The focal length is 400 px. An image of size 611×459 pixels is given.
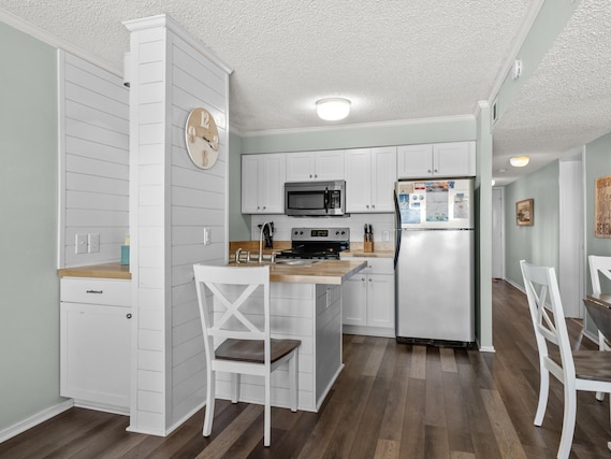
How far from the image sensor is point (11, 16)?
228 centimetres

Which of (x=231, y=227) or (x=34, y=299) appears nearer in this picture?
(x=34, y=299)

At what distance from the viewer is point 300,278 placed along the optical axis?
2375 mm

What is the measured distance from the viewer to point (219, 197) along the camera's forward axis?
2897mm

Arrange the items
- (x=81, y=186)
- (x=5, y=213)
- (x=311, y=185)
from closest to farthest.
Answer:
(x=5, y=213) → (x=81, y=186) → (x=311, y=185)

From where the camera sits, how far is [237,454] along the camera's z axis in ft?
6.79

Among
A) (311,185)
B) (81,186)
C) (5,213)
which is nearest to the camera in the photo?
(5,213)

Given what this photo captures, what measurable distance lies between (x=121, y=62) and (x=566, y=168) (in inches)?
216

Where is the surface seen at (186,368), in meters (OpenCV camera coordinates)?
(-0.75, 0.87, 2.48)

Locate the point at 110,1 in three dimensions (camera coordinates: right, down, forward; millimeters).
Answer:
(-1056, -1230, 2144)

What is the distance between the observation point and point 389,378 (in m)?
3.12

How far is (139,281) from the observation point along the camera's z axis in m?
2.34

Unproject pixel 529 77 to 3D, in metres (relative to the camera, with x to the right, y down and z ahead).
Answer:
(1.37, -0.92, 2.41)

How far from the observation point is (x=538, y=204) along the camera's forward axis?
257 inches

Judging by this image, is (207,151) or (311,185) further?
(311,185)

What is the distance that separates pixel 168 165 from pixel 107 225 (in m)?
1.01

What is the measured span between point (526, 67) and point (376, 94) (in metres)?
1.37

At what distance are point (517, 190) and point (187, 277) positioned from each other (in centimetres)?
747

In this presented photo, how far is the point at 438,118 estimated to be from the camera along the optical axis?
4322mm

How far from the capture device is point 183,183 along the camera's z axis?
2.46 metres

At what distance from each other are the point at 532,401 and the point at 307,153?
333cm

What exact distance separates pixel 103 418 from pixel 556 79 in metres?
3.48
